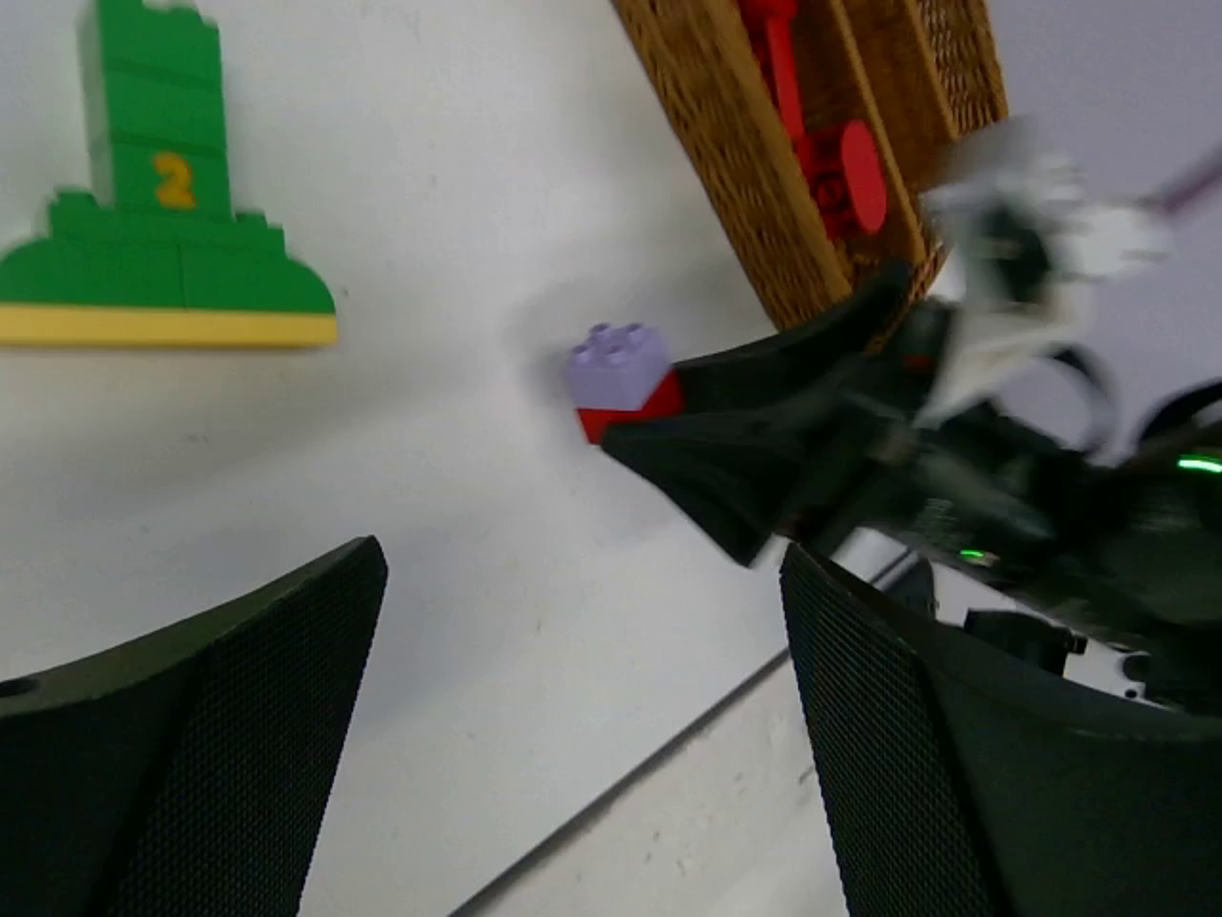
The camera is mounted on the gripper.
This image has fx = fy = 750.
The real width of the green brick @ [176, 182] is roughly 2cm.
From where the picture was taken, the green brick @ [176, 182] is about 22cm away.
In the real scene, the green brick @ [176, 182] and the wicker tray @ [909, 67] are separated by 46cm, point to point.
